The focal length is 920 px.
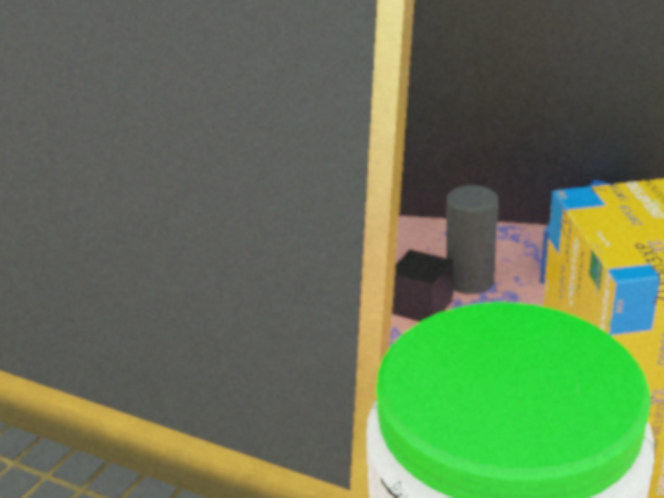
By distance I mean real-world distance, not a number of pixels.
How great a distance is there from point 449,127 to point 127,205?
0.784 ft

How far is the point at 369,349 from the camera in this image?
340mm

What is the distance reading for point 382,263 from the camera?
32.6 cm

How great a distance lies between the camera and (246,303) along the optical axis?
0.36 m

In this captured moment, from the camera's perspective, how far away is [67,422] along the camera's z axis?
0.42 metres

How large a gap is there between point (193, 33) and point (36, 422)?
0.20m

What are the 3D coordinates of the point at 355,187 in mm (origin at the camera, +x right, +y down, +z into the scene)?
(8, -21, 321)

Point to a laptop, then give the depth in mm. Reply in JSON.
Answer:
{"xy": [55, 287], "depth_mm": 410}

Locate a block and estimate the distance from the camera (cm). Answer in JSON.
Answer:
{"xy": [423, 285], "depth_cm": 48.0}

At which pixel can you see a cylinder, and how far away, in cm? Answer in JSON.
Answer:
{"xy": [472, 237], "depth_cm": 49.2}

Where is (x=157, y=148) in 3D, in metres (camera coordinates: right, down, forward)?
(-0.067, -0.038, 0.358)

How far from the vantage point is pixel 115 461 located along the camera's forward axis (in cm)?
40.1

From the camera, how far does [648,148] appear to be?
52.9cm

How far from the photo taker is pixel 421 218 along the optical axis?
23.20 inches

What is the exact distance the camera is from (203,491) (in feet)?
1.25
